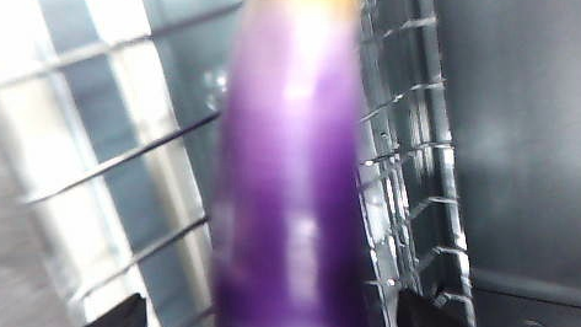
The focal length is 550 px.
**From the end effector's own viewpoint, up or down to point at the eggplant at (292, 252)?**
up

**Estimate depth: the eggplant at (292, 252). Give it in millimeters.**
101

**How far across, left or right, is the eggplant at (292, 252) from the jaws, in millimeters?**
right by 3

